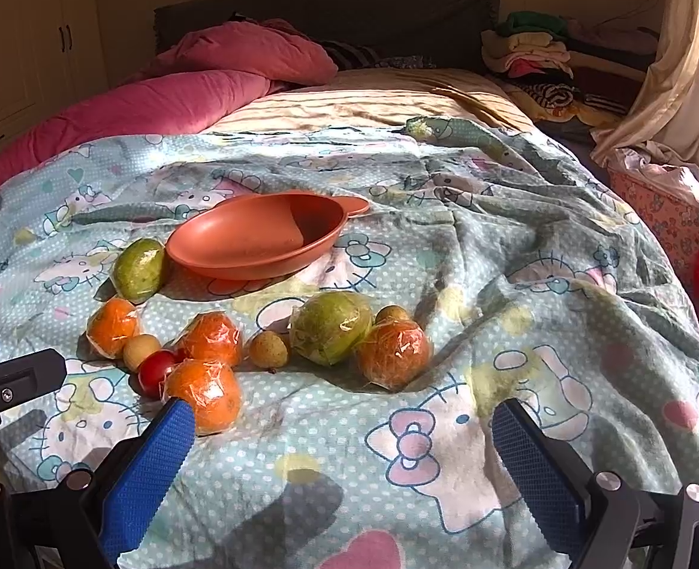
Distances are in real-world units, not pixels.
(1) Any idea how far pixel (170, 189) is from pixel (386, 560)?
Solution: 437 mm
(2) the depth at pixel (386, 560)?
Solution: 121 mm
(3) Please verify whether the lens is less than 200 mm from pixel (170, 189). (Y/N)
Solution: N
